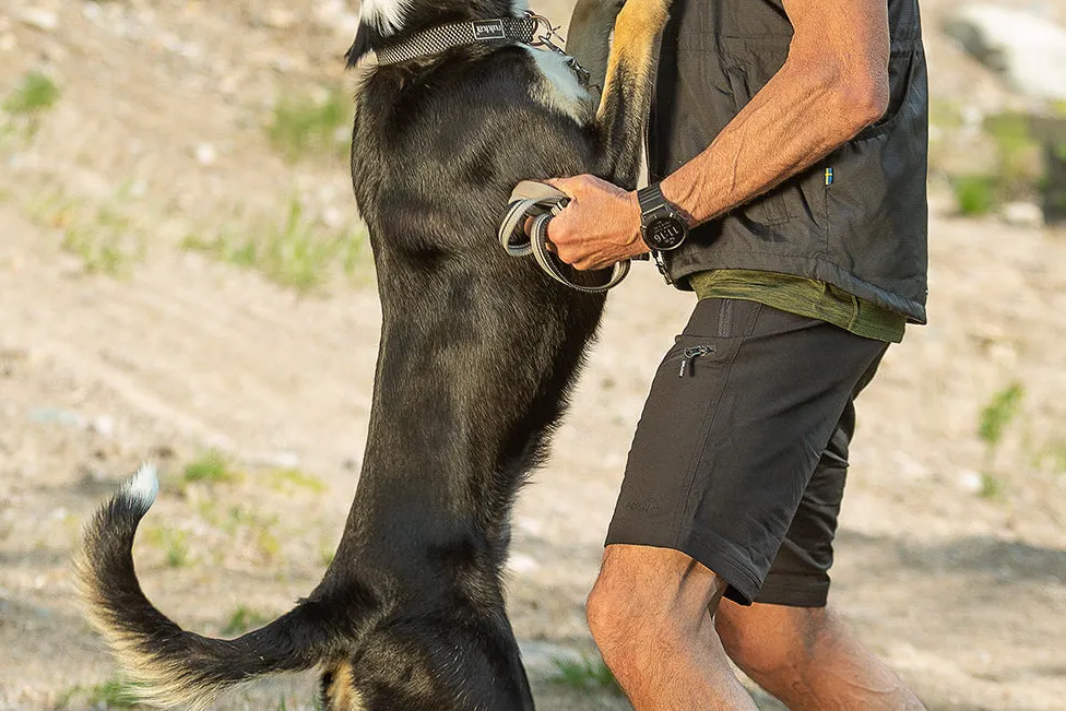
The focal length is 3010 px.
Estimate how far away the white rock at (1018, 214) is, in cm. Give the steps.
Opposite edges: (998, 214), (1044, 216)
Real size ≈ 24.8 cm
Apparent size = √((1044 - 998)² + (216 - 214)²) = 46 px
Distance from the camera = focal length · real size / apparent size = 3010 · 24.8 / 46 = 1622.8 cm
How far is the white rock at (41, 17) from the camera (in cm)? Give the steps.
Opposite edges: (19, 12), (58, 24)
Real size ≈ 21.9 cm
Apparent size = √((58 - 19)² + (24 - 12)²) = 41 px
Distance from the camera = focal length · real size / apparent size = 3010 · 21.9 / 41 = 1607.8 cm
